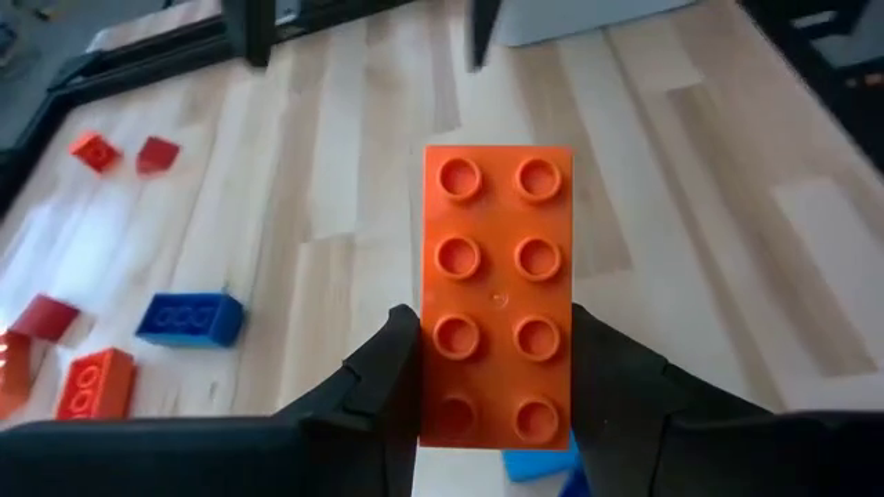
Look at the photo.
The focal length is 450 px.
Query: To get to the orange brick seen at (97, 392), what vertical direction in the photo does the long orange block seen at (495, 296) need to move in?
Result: down
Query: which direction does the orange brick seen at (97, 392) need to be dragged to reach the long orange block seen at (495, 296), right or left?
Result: right
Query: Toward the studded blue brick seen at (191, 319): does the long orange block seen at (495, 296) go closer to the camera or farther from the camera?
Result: farther
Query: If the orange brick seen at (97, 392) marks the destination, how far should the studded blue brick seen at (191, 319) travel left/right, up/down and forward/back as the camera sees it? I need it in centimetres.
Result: left by 5.6, down by 4.6, back by 1.0
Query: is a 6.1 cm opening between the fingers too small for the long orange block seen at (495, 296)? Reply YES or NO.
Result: NO.
